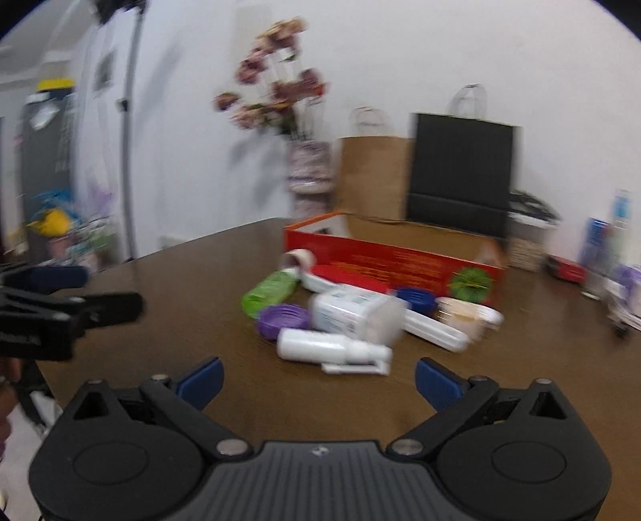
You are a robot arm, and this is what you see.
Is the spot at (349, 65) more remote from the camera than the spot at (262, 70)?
Yes.
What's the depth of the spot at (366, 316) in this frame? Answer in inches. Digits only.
10.8
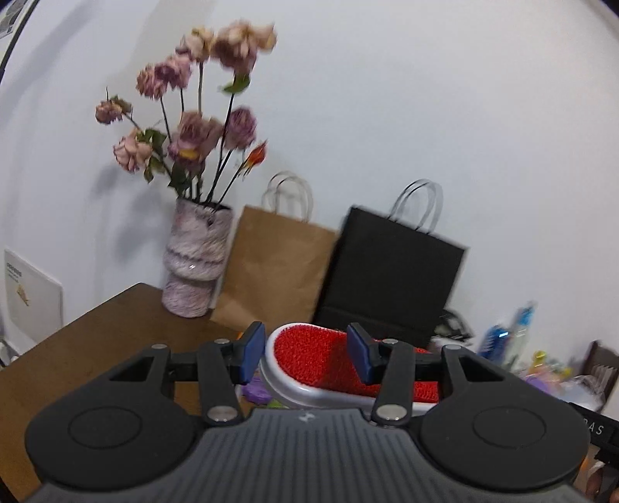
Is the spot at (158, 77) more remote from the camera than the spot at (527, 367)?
No.
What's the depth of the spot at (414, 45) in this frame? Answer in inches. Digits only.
21.3
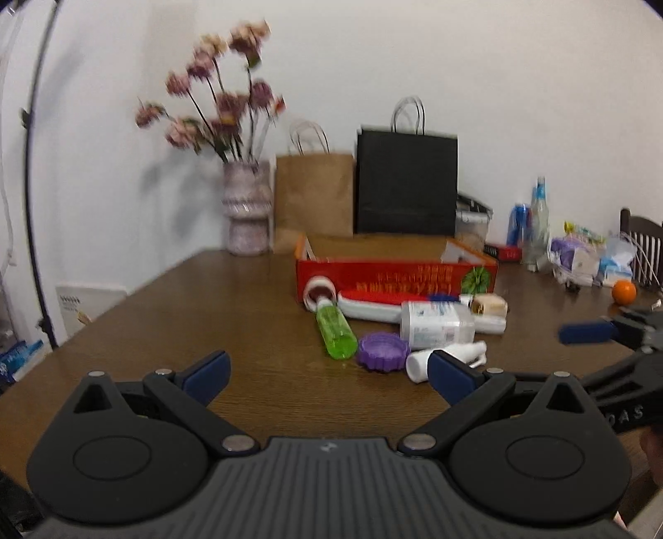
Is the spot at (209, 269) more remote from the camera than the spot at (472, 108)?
No.
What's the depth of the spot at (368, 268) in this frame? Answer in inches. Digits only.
17.7
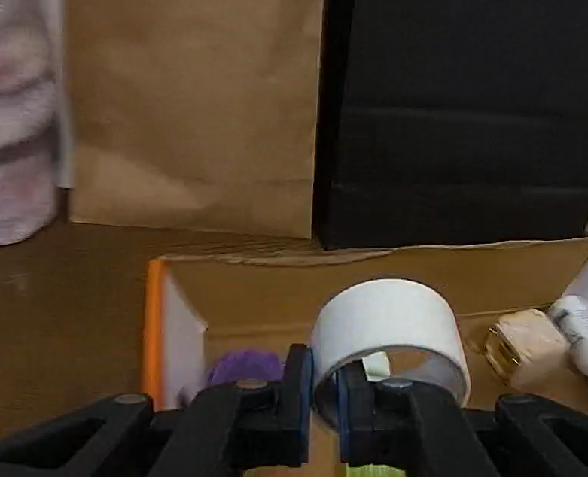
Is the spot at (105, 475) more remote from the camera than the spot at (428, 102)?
No.
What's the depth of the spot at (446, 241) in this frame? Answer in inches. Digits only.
18.8
